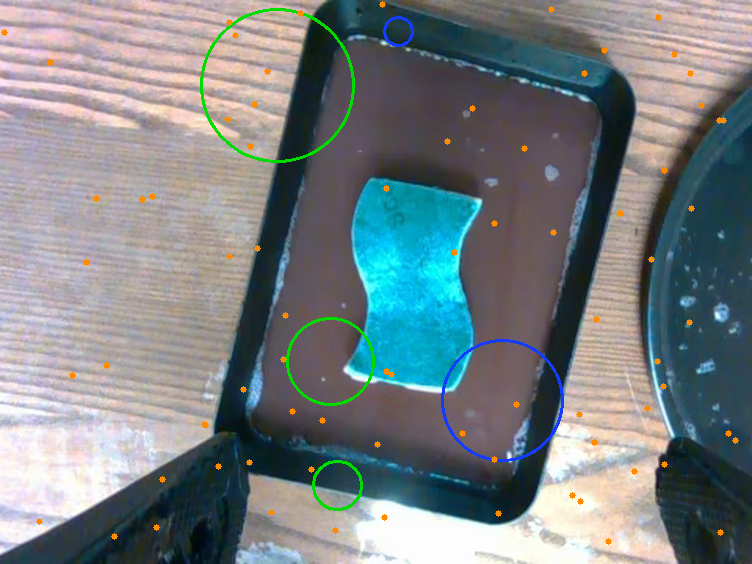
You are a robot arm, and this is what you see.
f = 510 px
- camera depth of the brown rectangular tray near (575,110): 31.9 centimeters
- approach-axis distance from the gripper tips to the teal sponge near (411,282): 19.3 centimeters
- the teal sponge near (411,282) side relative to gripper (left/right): Left
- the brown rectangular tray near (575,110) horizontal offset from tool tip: Right 7.7 centimeters
